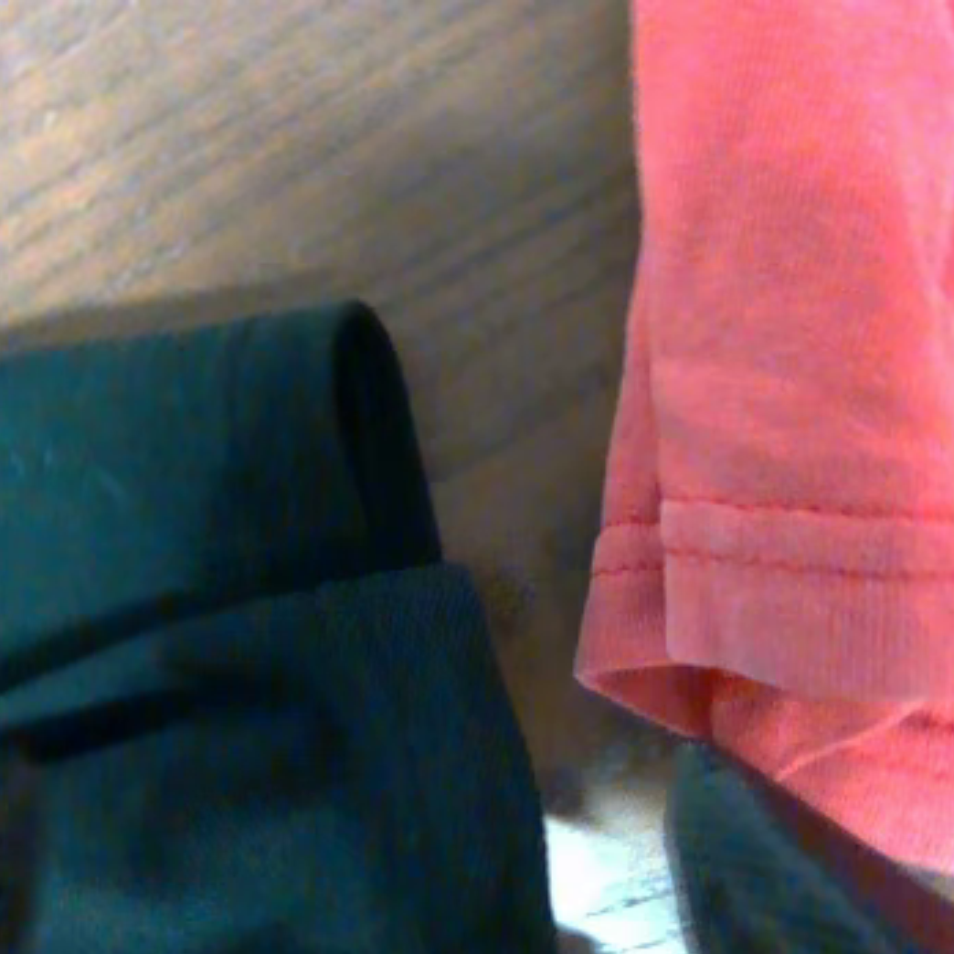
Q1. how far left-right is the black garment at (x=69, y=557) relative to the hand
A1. Approximately 43 mm left.

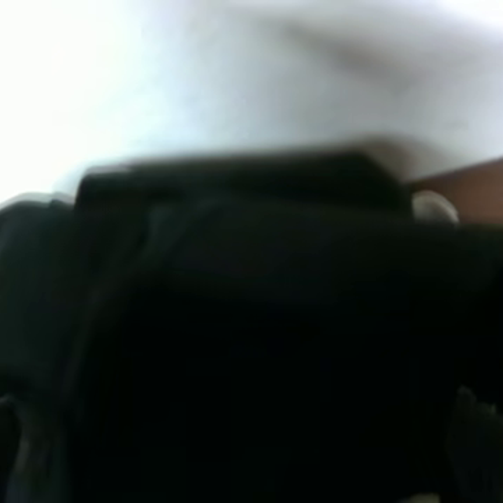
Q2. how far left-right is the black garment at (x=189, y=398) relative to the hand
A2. Approximately 13 mm left.

